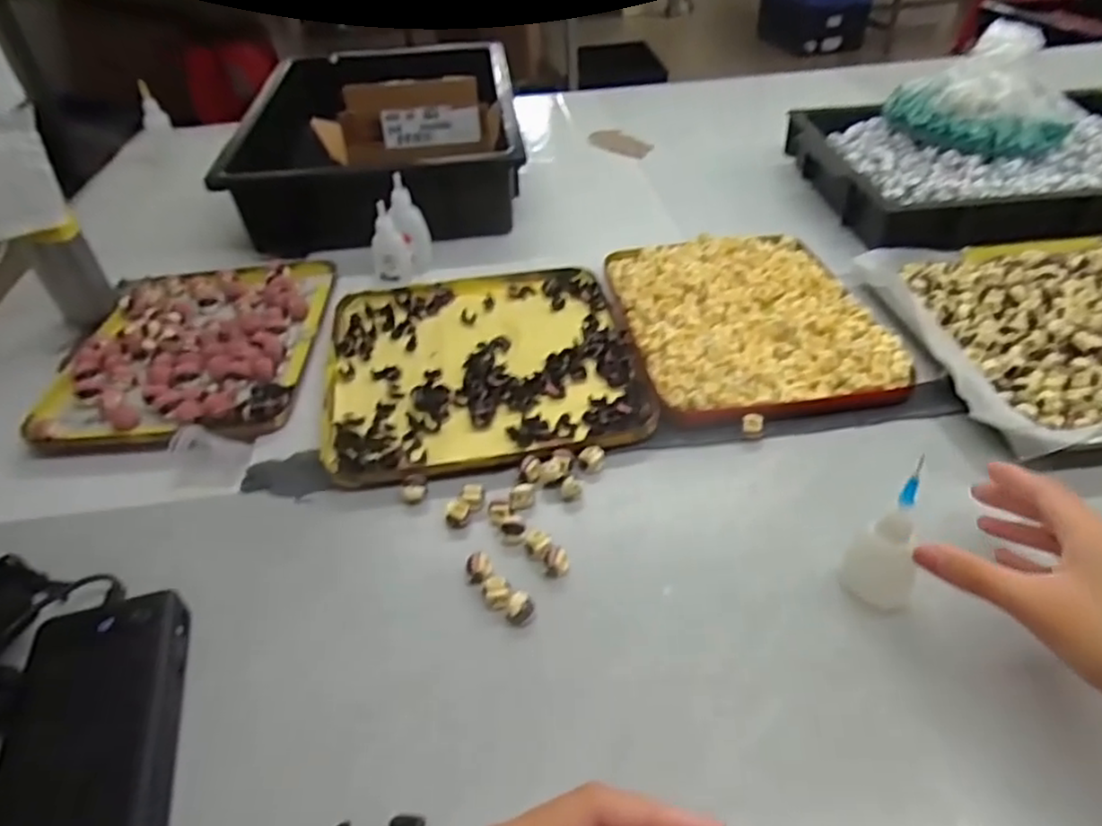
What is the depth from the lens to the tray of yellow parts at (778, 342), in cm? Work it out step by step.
Edges: (645, 370), (904, 342)
Actual span parallel to the image plane ≈ 22.1 cm
Apparent span = √((904 − 645)² + (370 − 342)²) = 261 px
Focal length ≈ 680 px
Depth = focal length × actual span / apparent span = 680 × 22.1 / 261 = 57.6 cm
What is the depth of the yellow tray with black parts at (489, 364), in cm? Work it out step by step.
Edges: (320, 435), (652, 384)
Actual span parallel to the image plane ≈ 27.5 cm
Apparent span = √((652 − 320)² + (435 − 384)²) = 336 px
Depth = focal length × actual span / apparent span = 680 × 27.5 / 336 = 55.7 cm
